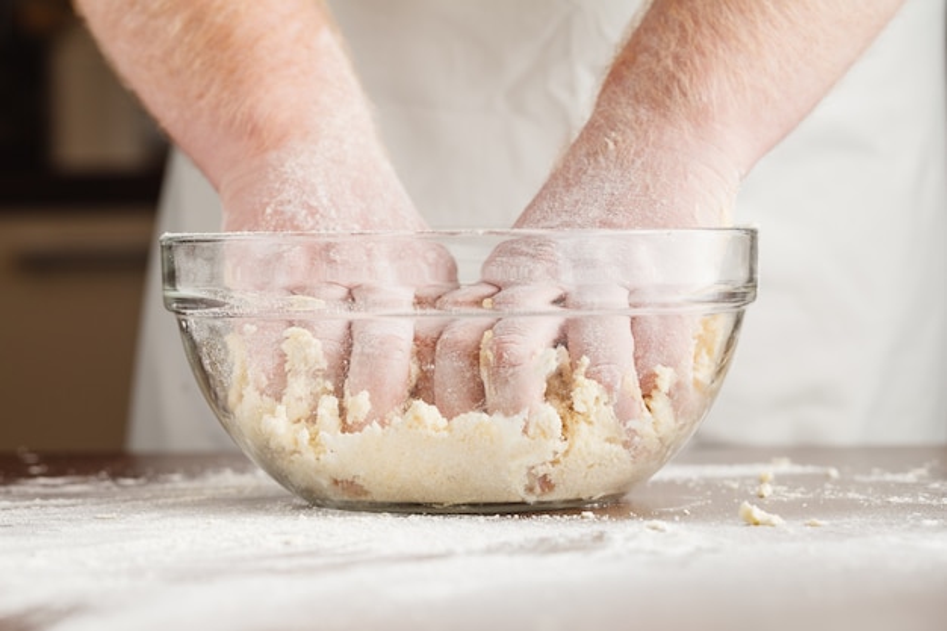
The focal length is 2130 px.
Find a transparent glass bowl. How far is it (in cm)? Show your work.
Location: (460, 356)
Edges: (188, 356), (732, 351)
Size in the image = √((732 − 188)² + (356 − 351)²) = 544 px
Real size ≈ 22.0 cm
Depth = focal length × real size / size in the image = 2130 × 22.0 / 544 = 86.1 cm
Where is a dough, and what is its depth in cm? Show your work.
Location: (462, 442)
Edges: (226, 424), (684, 438)
Size in the image = √((684 − 226)² + (438 − 424)²) = 458 px
Real size ≈ 18.6 cm
Depth = focal length × real size / size in the image = 2130 × 18.6 / 458 = 86.5 cm
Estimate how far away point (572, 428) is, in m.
0.853
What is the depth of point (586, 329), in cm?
85.3
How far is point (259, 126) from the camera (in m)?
0.998
